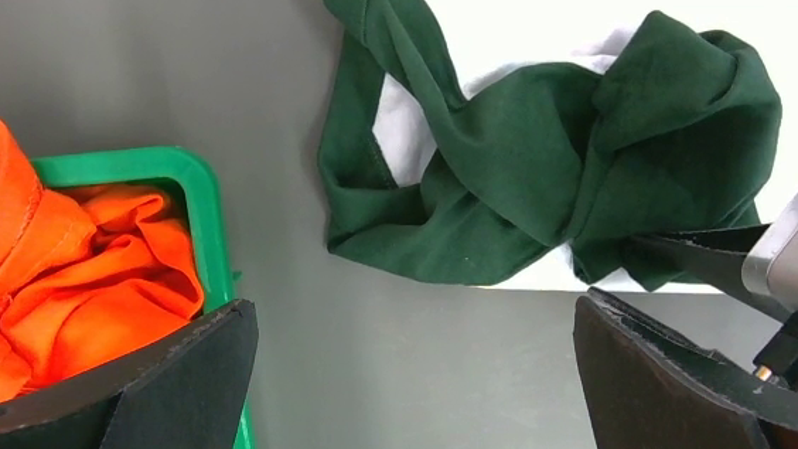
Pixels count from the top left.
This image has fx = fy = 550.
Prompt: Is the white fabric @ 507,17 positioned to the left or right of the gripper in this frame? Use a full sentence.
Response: Horizontally, the white fabric @ 507,17 is offset from the gripper to the right.

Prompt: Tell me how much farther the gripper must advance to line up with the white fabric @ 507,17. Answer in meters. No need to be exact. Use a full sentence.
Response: Only counting the approach direction, the white fabric @ 507,17 is forward of the fingertip plane by 0.16 m.

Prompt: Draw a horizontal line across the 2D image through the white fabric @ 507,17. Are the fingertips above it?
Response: No.

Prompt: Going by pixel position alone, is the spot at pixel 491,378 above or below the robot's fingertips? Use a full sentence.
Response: In the image, the spot at pixel 491,378 is below the robot's fingertips.

